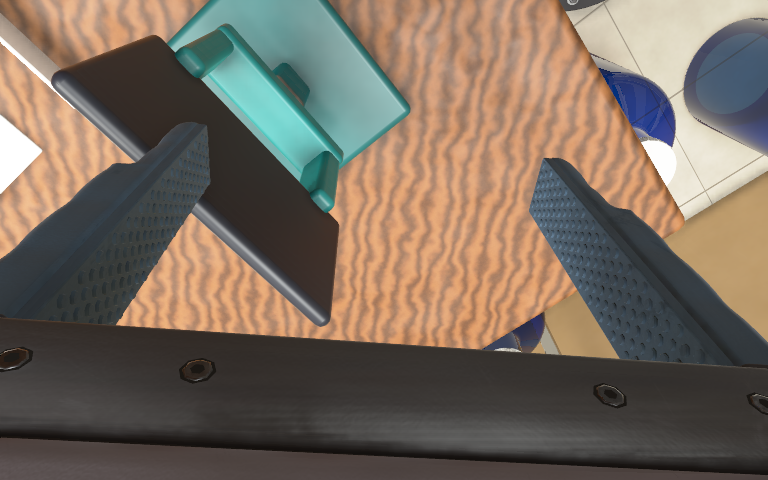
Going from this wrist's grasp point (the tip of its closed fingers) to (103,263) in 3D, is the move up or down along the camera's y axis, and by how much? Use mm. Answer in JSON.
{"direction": "down", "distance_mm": 33}

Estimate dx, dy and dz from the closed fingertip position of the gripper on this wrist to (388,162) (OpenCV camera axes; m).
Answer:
(0.007, -0.048, 0.305)

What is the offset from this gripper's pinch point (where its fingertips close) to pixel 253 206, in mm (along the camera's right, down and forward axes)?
(-63, 11, 58)

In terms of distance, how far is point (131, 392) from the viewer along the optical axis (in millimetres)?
67

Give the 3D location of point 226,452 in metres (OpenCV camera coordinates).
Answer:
(-0.018, 0.025, 0.061)

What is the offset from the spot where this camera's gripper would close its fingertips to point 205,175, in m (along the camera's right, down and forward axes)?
(-0.065, 0.003, -0.008)

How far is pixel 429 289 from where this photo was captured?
1.920 ft

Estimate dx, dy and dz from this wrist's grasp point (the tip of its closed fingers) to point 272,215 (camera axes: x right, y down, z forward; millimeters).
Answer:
(-56, 15, 70)

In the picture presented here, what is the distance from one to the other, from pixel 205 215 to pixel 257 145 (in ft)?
0.32

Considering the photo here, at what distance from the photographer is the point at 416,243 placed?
55.6cm

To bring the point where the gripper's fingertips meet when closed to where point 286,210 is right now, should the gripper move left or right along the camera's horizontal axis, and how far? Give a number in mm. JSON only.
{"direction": "left", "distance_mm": 52}

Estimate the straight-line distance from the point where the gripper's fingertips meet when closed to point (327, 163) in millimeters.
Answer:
181

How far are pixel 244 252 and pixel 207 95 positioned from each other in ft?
0.37

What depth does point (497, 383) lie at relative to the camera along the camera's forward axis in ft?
0.25

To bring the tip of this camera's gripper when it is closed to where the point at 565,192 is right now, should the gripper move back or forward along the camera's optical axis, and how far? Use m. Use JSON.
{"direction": "back", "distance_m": 0.026}

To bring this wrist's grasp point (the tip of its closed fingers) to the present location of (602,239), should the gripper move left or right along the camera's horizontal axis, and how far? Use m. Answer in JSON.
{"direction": "right", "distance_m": 0.067}

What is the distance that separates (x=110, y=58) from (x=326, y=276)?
146 millimetres

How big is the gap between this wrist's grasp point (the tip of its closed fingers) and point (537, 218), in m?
0.07

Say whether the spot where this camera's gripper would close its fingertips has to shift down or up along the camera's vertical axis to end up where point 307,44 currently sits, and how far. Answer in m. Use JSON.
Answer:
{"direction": "up", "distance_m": 0.138}

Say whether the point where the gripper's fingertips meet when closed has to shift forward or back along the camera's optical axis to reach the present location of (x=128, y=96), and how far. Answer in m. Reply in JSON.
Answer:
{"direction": "forward", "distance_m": 0.022}
